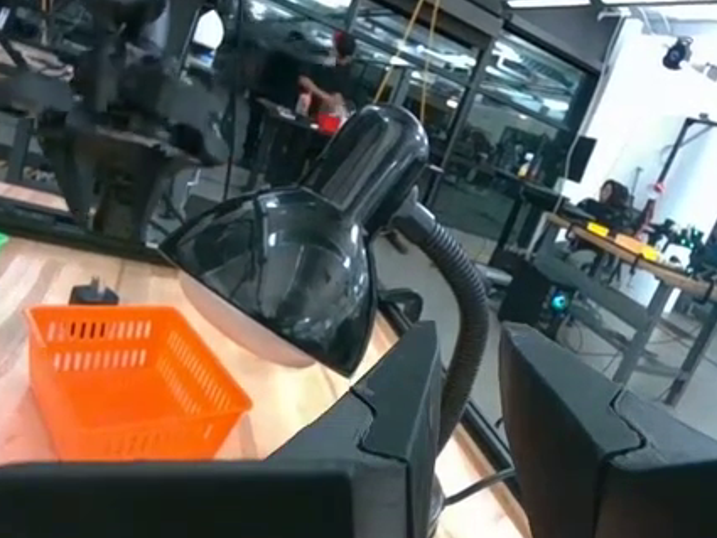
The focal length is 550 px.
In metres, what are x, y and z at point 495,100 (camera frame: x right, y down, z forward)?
(1.088, -1.340, 4.230)

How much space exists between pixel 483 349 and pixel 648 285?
3079mm

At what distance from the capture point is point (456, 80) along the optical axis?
414.7cm

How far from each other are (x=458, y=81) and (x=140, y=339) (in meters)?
4.084

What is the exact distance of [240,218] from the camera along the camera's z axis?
0.298m

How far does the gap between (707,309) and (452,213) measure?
1982 mm

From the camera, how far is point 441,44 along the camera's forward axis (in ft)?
13.323

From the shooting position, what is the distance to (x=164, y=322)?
1.595ft

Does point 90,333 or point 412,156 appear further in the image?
point 90,333

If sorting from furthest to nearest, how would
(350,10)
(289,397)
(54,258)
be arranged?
(350,10)
(54,258)
(289,397)

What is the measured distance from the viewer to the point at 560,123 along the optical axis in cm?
435.3

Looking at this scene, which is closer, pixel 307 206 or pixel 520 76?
pixel 307 206

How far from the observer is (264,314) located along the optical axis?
27.6 centimetres

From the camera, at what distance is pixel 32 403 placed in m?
0.414

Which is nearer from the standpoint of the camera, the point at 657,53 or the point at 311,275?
the point at 311,275

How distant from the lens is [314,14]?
388.5 centimetres

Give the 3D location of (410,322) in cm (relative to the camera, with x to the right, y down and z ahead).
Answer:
(7.5, 7.4, 76.1)

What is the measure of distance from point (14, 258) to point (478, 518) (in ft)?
1.697

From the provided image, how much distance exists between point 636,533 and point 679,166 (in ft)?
15.472

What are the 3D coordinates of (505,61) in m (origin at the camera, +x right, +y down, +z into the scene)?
(1.153, -1.628, 4.157)

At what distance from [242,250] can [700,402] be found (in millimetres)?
3501

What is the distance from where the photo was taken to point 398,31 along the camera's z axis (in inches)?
157.40

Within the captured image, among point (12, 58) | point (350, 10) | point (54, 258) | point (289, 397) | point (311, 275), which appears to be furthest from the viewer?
point (350, 10)
